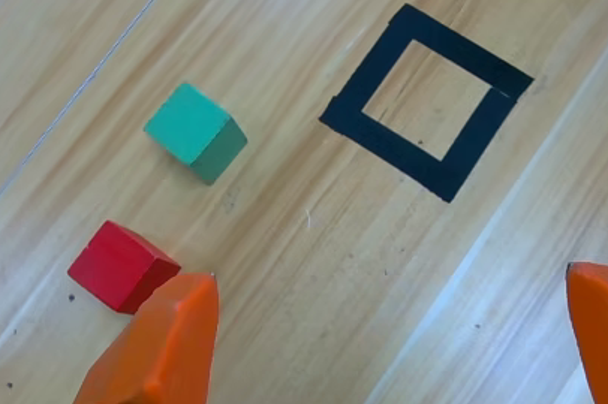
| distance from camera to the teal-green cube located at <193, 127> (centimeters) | 35.4 |
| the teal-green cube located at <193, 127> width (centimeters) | 5.3 |
